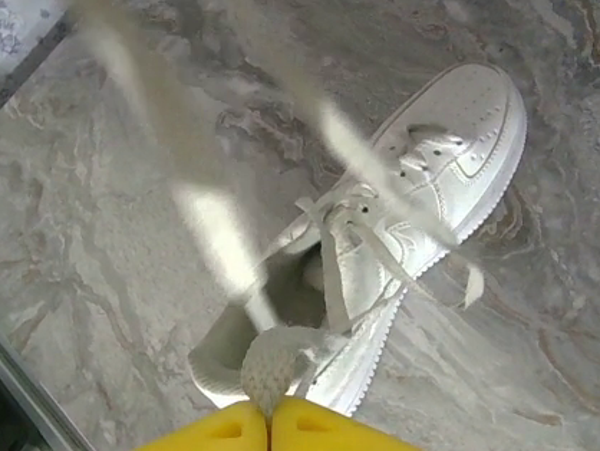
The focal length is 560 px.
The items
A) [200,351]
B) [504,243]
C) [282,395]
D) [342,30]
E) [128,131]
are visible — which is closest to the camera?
[282,395]

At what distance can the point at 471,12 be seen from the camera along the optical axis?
1.528 feet

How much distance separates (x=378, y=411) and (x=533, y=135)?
0.704 feet

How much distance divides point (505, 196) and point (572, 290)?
0.246 ft

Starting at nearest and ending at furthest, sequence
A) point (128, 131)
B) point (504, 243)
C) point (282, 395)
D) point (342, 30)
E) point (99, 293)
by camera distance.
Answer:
point (282, 395), point (504, 243), point (99, 293), point (342, 30), point (128, 131)

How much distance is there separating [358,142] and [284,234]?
0.518 feet

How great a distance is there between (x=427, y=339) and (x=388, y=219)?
9.4 centimetres

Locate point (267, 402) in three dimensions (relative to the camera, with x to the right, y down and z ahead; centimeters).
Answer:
(-0.5, 2.8, 8.9)

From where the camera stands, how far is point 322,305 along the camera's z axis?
0.321 metres

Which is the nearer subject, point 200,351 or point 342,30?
point 200,351

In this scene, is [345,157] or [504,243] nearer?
[504,243]

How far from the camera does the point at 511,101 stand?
35.7 cm

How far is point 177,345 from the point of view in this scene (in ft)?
1.369

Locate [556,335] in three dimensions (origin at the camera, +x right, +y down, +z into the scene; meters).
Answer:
(0.148, 0.064, 0.335)

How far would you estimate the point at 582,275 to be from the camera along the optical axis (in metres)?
0.345

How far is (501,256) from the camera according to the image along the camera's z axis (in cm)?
36.6

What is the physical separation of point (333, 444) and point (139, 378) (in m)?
0.373

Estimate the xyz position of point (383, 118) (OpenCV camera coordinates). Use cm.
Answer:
(6.6, -8.5, 44.7)

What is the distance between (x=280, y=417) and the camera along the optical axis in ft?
0.273

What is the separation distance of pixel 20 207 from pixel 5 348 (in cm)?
15.0

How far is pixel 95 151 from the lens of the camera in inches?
21.63

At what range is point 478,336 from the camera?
0.349 metres

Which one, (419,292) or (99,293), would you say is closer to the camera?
(419,292)
